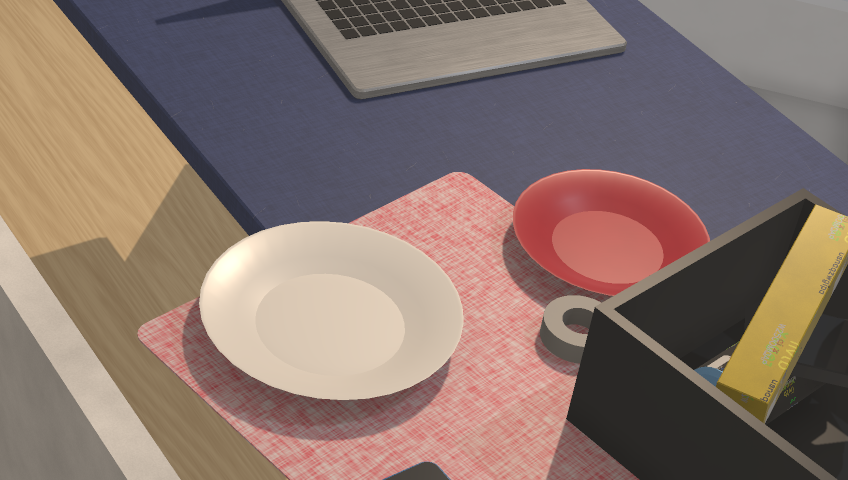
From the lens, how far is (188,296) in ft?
8.29

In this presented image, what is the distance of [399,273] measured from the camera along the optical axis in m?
1.37

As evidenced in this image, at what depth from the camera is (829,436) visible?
129.8 cm

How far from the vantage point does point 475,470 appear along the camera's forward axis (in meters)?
1.23

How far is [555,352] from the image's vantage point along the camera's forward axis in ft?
4.38

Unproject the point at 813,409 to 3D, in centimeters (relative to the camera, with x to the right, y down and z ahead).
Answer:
(31.8, 13.8, 132.0)

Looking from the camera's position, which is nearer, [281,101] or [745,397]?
[745,397]

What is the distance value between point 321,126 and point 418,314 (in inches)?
11.13

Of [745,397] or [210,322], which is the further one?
[210,322]

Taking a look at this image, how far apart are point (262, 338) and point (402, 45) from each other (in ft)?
1.50

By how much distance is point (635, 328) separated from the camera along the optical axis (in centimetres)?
119.2

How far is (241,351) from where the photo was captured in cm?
127.2

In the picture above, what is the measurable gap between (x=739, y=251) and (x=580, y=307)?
141 mm

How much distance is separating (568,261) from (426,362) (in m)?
0.20

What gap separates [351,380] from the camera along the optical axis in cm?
127.4

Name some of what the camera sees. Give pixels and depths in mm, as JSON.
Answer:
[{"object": "plate", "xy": [331, 310], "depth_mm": 1339}]

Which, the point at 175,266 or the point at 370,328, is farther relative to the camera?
the point at 175,266

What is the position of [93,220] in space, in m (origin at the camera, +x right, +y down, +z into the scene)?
(-0.539, -0.032, 2.639)
